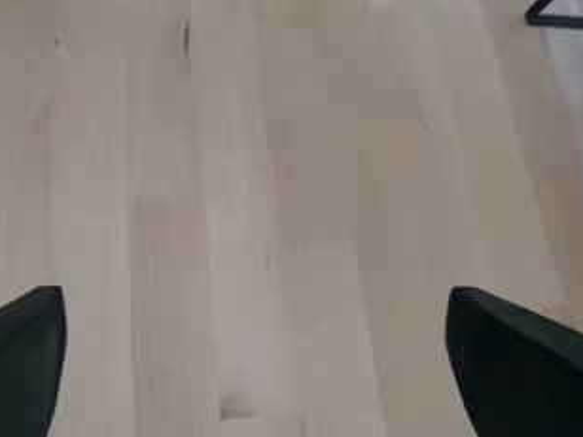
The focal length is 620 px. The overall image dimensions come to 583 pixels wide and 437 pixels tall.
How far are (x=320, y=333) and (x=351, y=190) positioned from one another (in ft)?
0.326

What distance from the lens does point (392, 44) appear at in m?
0.472

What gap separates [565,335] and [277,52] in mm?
375

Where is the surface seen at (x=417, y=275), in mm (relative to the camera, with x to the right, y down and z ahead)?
(77, 36, 403)

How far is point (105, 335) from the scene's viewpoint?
330 mm

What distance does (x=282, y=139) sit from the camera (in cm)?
41.3

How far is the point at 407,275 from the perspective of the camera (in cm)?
40.1

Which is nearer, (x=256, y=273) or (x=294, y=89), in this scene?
(x=256, y=273)

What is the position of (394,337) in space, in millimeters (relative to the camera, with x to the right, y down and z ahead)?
(60, 71, 382)

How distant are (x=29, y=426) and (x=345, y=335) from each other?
300 mm

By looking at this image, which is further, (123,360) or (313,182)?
(313,182)

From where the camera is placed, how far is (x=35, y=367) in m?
0.084

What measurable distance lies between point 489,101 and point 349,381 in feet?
0.787

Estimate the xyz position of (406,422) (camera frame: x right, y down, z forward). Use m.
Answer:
(0.064, 0.117, 0.364)

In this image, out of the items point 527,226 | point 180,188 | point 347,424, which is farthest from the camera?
point 527,226

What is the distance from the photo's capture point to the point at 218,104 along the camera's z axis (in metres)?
0.408

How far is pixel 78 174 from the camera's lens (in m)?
0.361

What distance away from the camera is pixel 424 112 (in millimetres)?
456

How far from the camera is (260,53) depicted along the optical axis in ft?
1.423

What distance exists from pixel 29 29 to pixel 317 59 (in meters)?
0.199

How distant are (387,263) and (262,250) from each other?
8.1 centimetres

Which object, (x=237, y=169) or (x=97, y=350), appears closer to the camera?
(x=97, y=350)

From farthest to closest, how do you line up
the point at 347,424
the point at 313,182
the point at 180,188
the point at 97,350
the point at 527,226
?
the point at 527,226, the point at 313,182, the point at 180,188, the point at 347,424, the point at 97,350
